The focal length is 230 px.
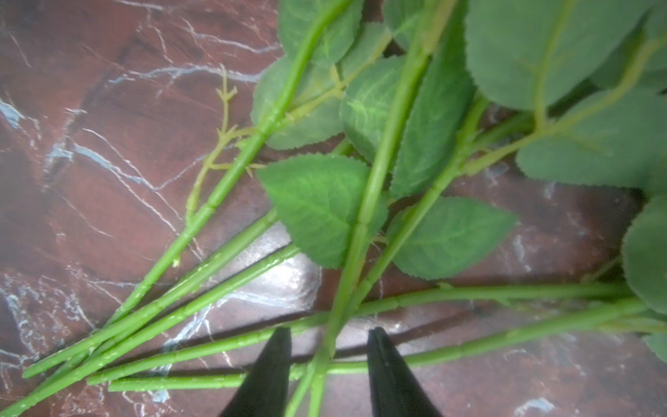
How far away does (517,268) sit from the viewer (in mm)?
101

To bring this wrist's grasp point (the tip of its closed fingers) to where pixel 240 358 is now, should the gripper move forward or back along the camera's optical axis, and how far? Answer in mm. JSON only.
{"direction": "forward", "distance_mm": 30}

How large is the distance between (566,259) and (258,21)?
15.9 cm

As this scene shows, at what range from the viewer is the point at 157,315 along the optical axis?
0.411 feet

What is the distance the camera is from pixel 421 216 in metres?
0.089

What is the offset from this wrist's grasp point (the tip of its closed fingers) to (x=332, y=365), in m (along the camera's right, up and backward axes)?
(0.002, -0.022, -0.019)

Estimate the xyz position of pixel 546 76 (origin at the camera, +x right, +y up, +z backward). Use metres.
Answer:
(0.054, 0.029, -0.057)

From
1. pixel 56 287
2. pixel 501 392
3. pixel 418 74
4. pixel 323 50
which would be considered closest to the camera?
pixel 418 74

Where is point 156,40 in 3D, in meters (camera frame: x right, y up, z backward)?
(-0.078, 0.070, -0.106)

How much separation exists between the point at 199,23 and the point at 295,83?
5.6 cm

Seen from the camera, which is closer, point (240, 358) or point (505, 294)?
point (505, 294)

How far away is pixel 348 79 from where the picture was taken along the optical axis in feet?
0.279

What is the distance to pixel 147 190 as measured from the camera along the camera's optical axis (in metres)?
0.117

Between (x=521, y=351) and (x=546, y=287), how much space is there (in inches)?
1.23

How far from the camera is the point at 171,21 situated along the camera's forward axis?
0.340 feet

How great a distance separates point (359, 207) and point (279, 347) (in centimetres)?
5.2

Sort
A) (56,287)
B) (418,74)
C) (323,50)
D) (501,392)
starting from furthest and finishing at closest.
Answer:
(56,287) > (501,392) > (323,50) > (418,74)

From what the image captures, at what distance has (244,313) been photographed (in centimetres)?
12.1

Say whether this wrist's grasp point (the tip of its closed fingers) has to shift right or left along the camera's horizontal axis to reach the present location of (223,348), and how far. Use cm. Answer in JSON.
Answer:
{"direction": "left", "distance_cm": 5.5}

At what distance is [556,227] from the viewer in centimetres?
9.6

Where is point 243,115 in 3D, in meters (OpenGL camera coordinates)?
(-0.038, 0.038, -0.106)

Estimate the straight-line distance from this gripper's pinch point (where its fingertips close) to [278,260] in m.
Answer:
0.039

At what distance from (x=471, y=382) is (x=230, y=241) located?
132 millimetres

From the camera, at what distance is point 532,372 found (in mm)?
106

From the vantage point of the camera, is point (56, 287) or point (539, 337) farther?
point (56, 287)

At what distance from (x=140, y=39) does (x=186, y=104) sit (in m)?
0.034

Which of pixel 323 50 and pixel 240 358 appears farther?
pixel 240 358
